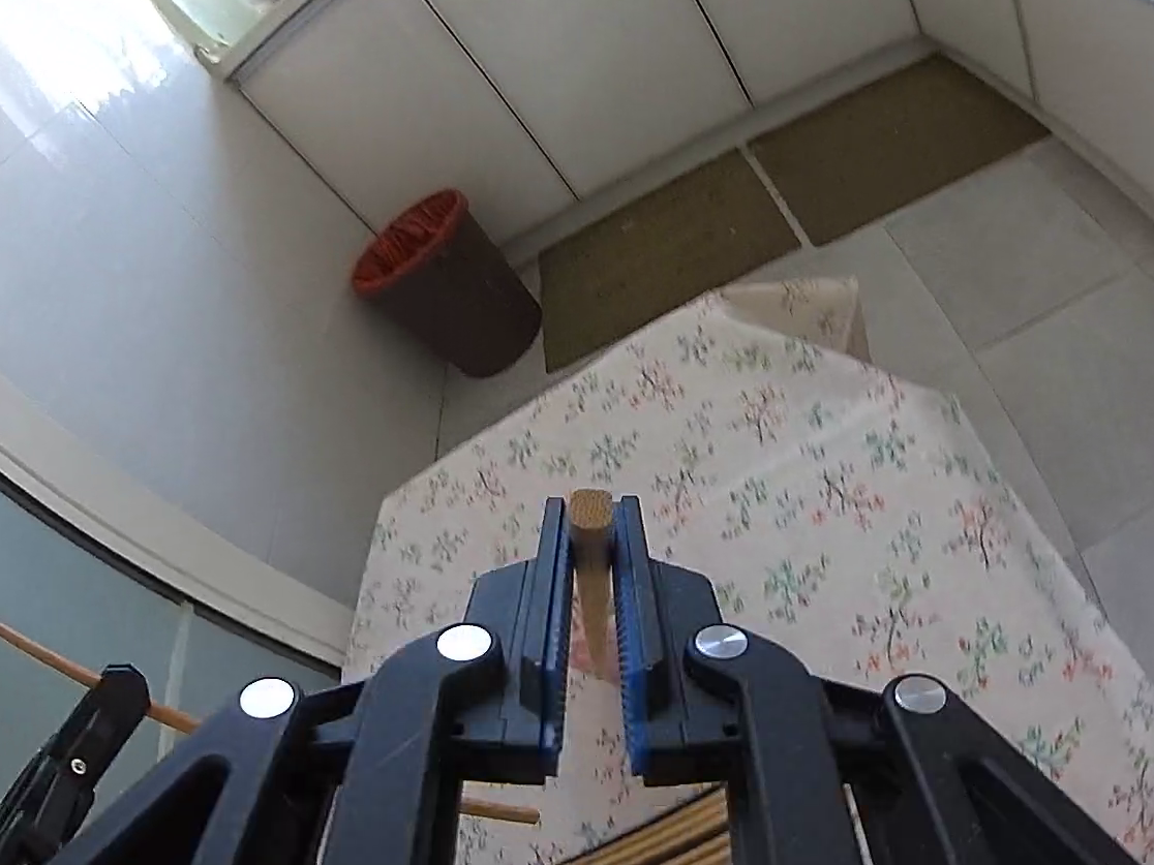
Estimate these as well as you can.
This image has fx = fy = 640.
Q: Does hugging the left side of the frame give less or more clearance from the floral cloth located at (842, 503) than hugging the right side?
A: more
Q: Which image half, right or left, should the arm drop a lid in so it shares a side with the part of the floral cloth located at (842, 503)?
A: right
